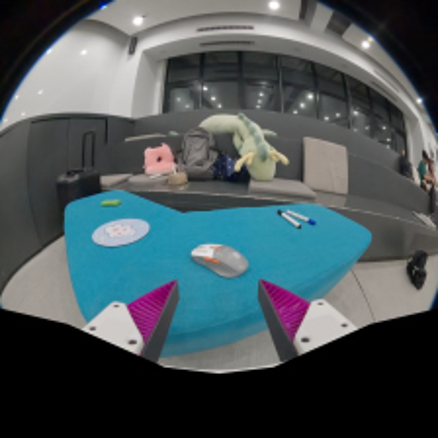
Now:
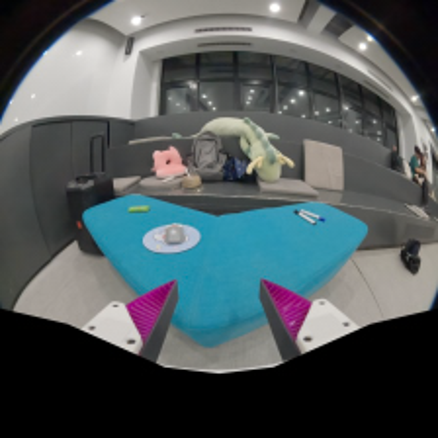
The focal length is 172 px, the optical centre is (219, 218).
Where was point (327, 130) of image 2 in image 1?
[331, 129]
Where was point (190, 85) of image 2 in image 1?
[194, 84]
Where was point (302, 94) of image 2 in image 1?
[309, 96]
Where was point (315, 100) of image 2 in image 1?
[322, 102]
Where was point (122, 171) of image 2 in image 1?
[116, 168]
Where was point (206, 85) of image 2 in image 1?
[210, 84]
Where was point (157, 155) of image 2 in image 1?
[148, 152]
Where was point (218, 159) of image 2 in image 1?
[208, 156]
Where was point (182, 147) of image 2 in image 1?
[174, 144]
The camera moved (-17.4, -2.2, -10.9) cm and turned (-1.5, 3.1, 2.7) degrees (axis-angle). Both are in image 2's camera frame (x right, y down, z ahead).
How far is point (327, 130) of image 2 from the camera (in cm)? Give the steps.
Same point in image 1: (331, 129)
Lens distortion: too large to triangulate
Depth ≈ 175.6 cm
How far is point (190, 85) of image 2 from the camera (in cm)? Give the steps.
Same point in image 1: (194, 84)
Lens distortion: too large to triangulate
Depth ≈ 245.5 cm
